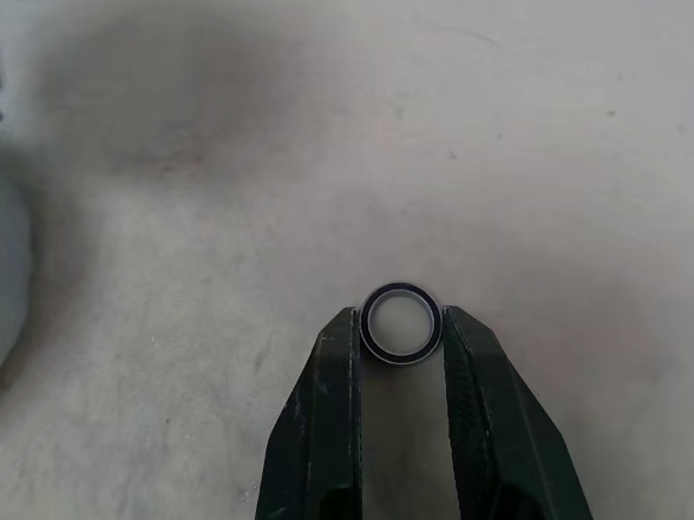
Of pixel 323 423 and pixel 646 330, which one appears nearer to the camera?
pixel 323 423

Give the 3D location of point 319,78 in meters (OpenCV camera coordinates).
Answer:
(-0.008, -0.052, 0.134)

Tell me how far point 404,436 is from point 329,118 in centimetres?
8.4

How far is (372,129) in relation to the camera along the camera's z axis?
0.126 m

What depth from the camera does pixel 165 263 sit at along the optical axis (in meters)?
0.114

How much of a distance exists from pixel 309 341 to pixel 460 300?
3.6 centimetres

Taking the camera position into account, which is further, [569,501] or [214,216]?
[214,216]

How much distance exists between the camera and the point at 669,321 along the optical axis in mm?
104

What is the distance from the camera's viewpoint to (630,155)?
0.121 m

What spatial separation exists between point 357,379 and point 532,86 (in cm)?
10.1

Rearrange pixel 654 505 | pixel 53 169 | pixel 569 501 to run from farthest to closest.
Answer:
pixel 53 169
pixel 654 505
pixel 569 501

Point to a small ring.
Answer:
[400,321]

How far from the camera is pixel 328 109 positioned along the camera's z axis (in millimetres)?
129

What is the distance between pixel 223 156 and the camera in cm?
12.4

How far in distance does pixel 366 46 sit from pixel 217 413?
10.9cm

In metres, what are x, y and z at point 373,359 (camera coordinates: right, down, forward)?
(0.006, 0.022, 0.102)

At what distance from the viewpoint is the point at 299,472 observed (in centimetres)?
6.5

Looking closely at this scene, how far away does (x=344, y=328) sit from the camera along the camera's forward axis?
8.6 cm
